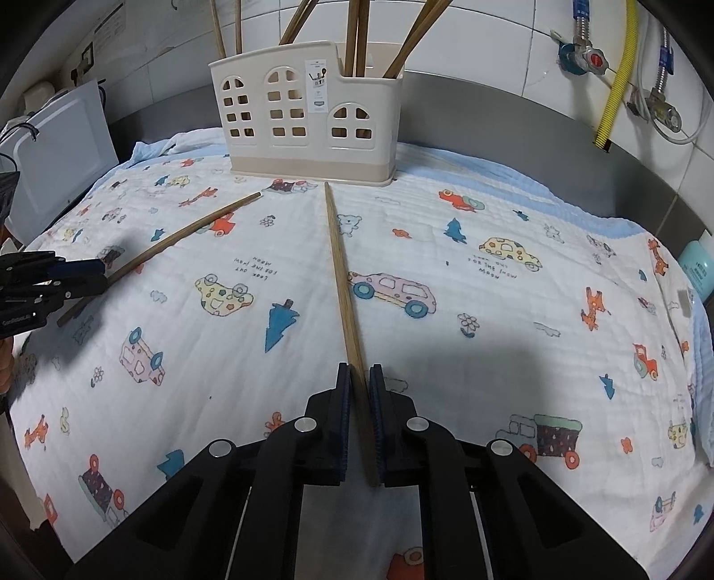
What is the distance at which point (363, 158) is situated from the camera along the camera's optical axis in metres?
0.230

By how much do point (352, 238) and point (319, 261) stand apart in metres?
0.033

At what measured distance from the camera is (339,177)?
248 millimetres

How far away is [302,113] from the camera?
0.662 ft

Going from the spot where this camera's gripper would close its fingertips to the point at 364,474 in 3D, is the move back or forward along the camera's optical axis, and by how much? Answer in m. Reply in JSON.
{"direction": "back", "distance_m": 0.029}

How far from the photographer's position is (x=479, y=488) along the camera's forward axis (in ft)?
0.204

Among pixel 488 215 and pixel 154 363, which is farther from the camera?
pixel 488 215

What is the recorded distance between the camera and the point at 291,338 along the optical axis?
0.463ft

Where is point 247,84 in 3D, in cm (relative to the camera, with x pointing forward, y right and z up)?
(18.3, -10.2, 20.7)

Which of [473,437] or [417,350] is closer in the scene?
[473,437]

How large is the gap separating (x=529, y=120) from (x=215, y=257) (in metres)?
0.369

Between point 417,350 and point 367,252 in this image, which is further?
point 367,252

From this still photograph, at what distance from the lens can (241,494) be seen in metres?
0.060

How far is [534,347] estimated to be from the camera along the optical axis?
138 millimetres

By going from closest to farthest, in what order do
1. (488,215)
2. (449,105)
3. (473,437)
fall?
1. (473,437)
2. (488,215)
3. (449,105)

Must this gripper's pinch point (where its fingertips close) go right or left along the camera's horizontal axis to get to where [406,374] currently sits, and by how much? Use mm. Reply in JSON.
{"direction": "right", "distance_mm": 23}

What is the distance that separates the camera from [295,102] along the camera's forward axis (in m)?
0.193

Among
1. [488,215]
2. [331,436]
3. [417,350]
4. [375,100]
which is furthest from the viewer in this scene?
[488,215]

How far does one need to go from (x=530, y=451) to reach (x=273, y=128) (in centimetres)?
31.7

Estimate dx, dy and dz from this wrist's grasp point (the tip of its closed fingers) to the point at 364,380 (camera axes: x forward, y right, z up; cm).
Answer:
(-0.3, 0.3, 0.0)

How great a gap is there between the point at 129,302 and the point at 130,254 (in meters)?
0.071

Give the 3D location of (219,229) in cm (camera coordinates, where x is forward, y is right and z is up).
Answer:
(20.4, -11.4, 6.2)

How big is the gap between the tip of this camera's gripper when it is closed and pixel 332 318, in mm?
38

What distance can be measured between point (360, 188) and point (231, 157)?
16.3 cm

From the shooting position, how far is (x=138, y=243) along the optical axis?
0.199 meters

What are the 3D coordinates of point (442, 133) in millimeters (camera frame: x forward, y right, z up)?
(285, 109, 214)

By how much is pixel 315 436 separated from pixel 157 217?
11.09 inches
